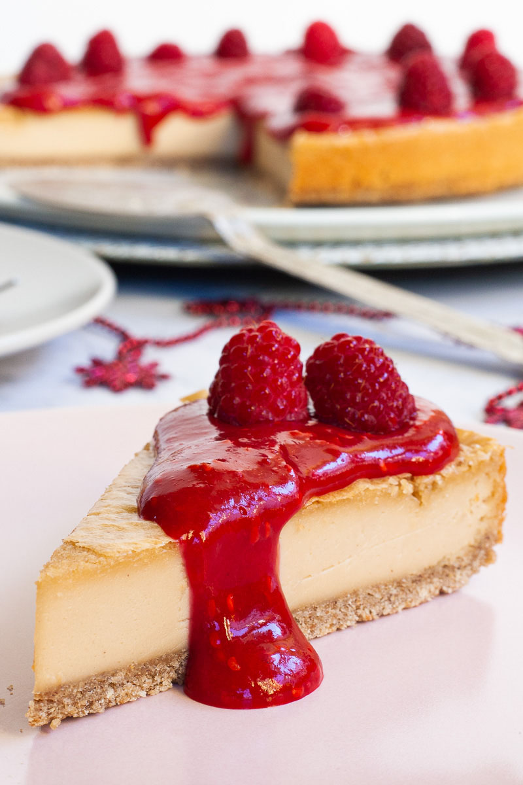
**distance camera the embroidered red snowflake located at (122, 369)
(Unit: cm)**
42.5

**How far does the camera sit from the raspberry located at (357, 386)? (Unit: cm)**
32.5

**How far is the cheesecake slice located at (318, 572) from where the picture was taken? (Unit: cm)**
33.0

